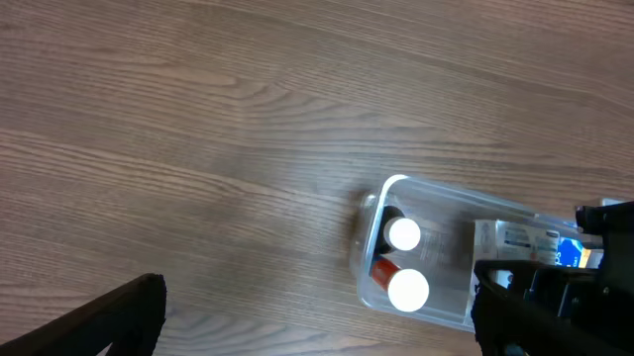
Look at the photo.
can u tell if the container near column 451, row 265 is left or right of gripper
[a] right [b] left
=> a
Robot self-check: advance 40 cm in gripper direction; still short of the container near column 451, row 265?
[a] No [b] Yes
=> a
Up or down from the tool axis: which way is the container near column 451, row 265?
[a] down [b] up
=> a
